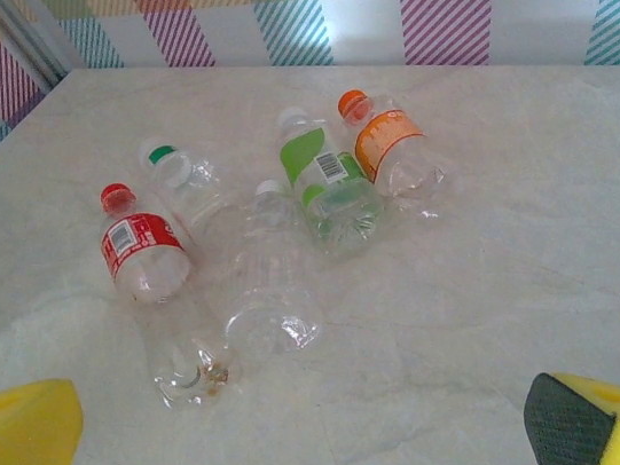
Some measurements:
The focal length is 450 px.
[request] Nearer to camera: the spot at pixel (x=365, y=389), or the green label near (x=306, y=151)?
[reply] the spot at pixel (x=365, y=389)
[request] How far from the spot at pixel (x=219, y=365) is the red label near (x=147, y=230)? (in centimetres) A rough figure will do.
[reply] 12 cm
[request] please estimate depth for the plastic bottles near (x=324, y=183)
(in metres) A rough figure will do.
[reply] 0.34 m
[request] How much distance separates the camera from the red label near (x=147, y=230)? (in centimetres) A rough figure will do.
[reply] 36 cm
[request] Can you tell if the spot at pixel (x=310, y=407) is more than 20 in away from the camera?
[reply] no
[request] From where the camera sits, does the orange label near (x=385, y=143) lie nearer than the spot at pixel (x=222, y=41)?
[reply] yes
